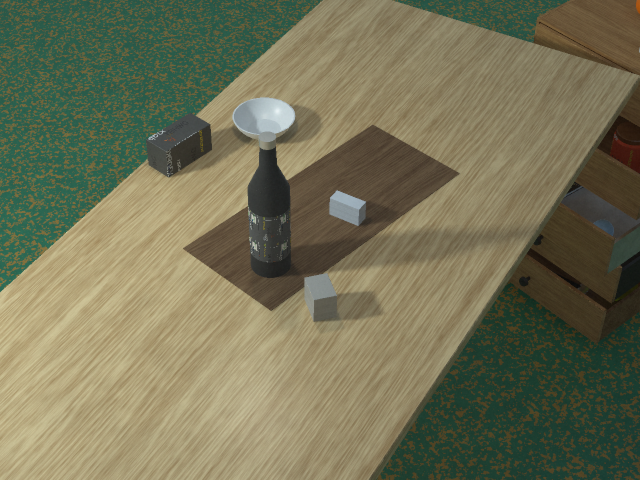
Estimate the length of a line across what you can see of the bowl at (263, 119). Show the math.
Actual size ≈ 13.0 cm
Endpoints: (233, 119), (294, 119)
Size in the image = 294 - 233 = 61 px
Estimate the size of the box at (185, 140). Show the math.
Actual size ≈ 14.5 cm
Endpoints: (149, 163), (209, 125)
Size in the image = √((209 - 149)² + (163 - 125)²) = 71 px
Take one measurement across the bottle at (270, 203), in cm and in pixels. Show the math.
Actual size ≈ 7.3 cm
Endpoints: (248, 205), (289, 203)
Size in the image = √((289 - 248)² + (205 - 203)²) = 41 px
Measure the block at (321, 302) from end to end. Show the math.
Actual size ≈ 7.9 cm
Endpoints: (315, 275), (325, 318)
Size in the image = √((325 - 315)² + (318 - 275)²) = 44 px
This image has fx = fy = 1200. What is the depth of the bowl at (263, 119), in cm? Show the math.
Distance from the camera = focal length · actual size / size in the image = 1200 · 13.0 / 61 = 255.7 cm
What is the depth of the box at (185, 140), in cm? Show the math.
Distance from the camera = focal length · actual size / size in the image = 1200 · 14.5 / 71 = 245.1 cm
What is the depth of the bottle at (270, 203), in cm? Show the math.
Distance from the camera = focal length · actual size / size in the image = 1200 · 7.3 / 41 = 213.7 cm
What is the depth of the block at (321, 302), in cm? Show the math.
Distance from the camera = focal length · actual size / size in the image = 1200 · 7.9 / 44 = 215.5 cm
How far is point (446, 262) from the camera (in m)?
2.278
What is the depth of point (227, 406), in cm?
201.5
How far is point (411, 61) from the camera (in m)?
2.776
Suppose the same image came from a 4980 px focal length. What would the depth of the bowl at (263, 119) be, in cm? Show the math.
Distance from the camera = focal length · actual size / size in the image = 4980 · 13.0 / 61 = 1061.3 cm
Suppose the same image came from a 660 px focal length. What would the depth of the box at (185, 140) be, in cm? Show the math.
Distance from the camera = focal length · actual size / size in the image = 660 · 14.5 / 71 = 134.8 cm
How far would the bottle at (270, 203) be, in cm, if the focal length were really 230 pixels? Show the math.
Distance from the camera = focal length · actual size / size in the image = 230 · 7.3 / 41 = 41.0 cm
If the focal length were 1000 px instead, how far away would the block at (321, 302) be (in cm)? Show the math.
Distance from the camera = focal length · actual size / size in the image = 1000 · 7.9 / 44 = 179.5 cm
